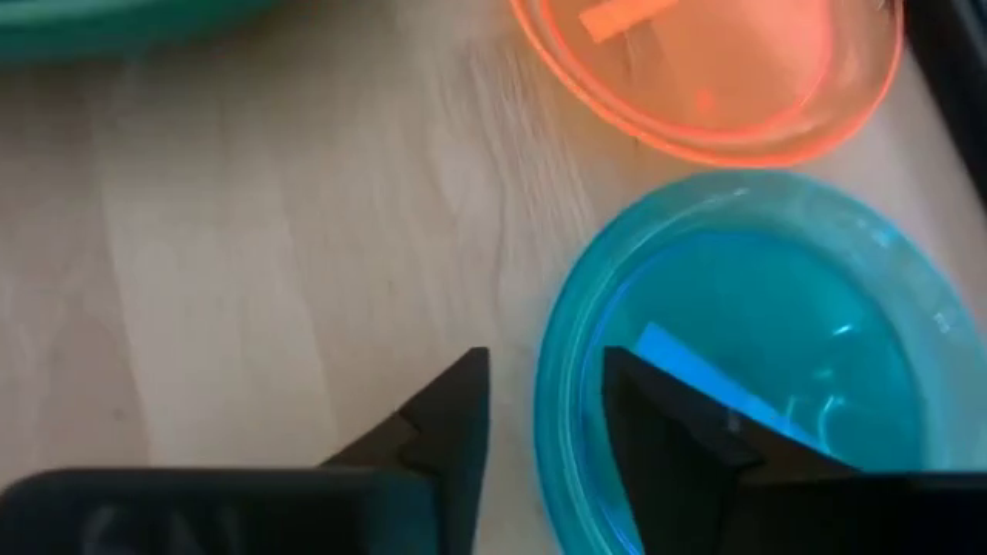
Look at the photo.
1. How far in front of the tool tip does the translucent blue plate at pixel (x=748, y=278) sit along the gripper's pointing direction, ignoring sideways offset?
Close to 0.065 meters.
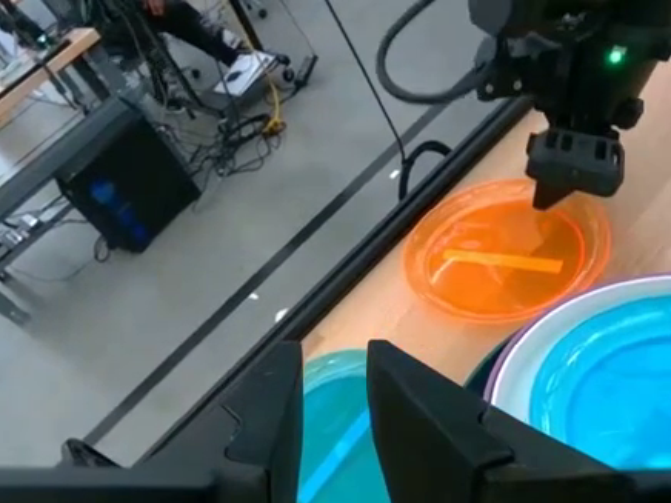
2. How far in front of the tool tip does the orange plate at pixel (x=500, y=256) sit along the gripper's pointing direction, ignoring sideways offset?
Close to 0.306 meters.
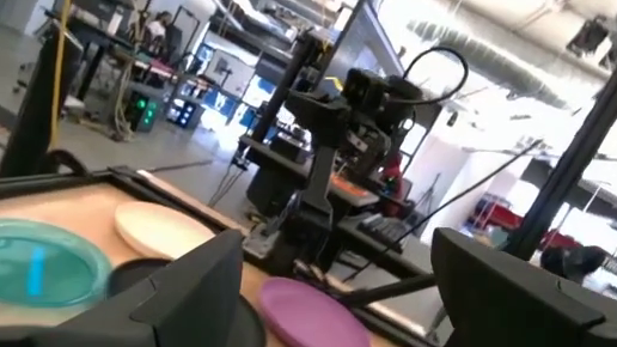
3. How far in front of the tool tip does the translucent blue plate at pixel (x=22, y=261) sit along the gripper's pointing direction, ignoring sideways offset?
Close to 0.266 meters.
